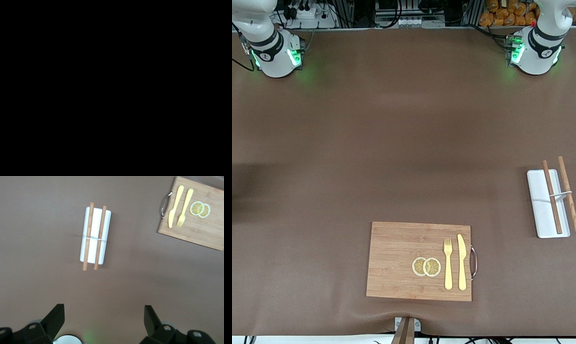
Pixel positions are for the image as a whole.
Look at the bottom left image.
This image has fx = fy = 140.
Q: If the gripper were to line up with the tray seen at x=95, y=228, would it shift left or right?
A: That's left.
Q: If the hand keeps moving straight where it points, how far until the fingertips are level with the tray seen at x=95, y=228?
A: 14.4 inches forward.
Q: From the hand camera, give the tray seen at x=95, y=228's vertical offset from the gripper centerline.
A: Moving 6.1 inches up aligns it.
